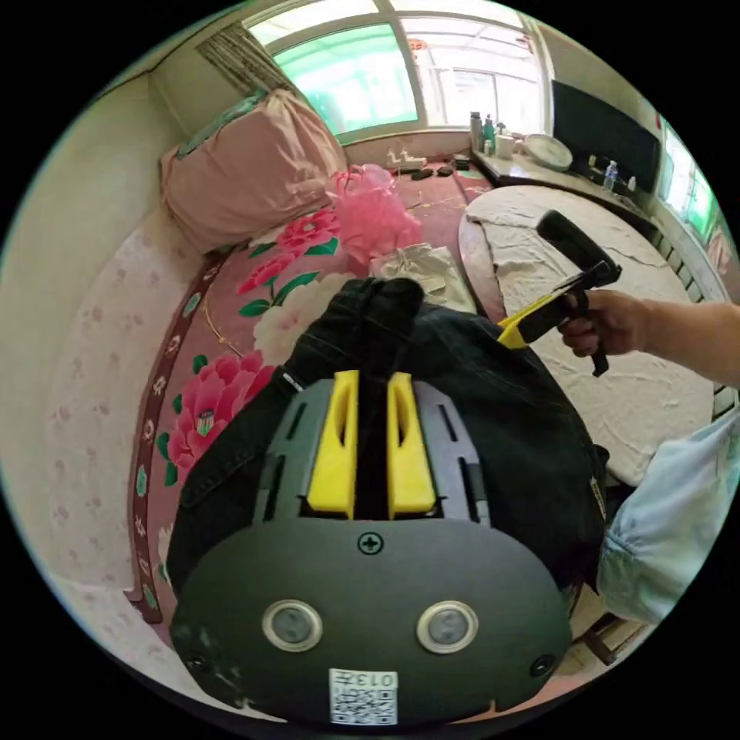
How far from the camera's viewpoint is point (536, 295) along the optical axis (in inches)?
16.72
